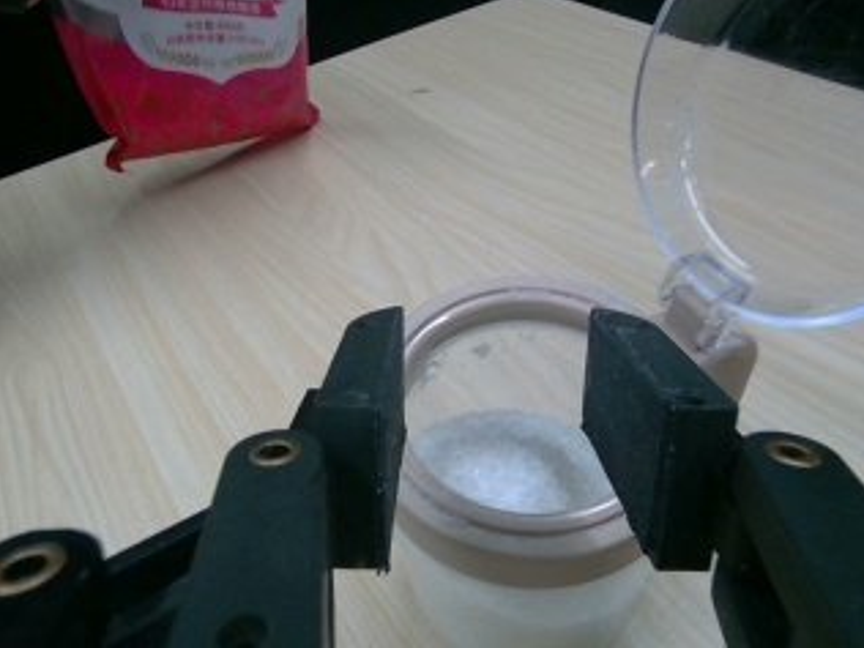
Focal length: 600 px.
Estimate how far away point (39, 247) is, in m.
0.356
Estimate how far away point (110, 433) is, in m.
0.256
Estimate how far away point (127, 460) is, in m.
0.246
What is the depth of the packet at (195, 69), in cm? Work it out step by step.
Physical size: about 13.2 cm
Opposite edges: (81, 82), (306, 57)
Size in the image = sqrt((306 - 81)^2 + (82 - 57)^2) = 226 px
Depth = focal length * physical size / size in the image = 600 * 13.2 / 226 = 35.0 cm
